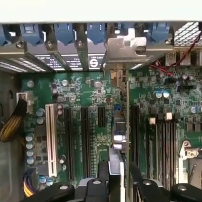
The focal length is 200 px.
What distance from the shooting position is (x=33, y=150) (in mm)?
242

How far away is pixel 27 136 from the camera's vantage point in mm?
236

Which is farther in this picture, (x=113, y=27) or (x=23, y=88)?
(x=23, y=88)

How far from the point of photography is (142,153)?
0.250 m

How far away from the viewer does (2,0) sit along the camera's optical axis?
92 millimetres

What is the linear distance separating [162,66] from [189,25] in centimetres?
8.9

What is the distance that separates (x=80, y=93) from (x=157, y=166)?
0.437ft

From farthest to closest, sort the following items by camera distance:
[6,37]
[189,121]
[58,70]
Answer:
[189,121] → [58,70] → [6,37]

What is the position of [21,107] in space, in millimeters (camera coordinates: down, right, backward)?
(6, -76, -191)

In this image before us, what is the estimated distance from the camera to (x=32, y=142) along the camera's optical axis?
24.0 cm

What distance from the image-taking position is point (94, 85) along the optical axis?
246mm

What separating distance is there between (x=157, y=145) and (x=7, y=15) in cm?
21.6

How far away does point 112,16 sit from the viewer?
0.095 m

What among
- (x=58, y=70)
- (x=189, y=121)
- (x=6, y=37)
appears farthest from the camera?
(x=189, y=121)

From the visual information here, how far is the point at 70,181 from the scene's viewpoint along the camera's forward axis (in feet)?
0.803

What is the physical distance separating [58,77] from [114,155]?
13.4cm

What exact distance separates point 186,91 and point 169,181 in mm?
116

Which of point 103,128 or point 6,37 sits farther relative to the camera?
point 103,128

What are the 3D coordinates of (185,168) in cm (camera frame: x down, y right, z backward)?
(8.7, 10.8, -25.2)

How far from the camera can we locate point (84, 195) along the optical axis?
4.03 inches

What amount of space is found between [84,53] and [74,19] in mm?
54

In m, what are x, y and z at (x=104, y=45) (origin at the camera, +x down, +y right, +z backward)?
(-0.038, 0.002, -0.140)

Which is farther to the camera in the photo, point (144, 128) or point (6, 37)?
point (144, 128)
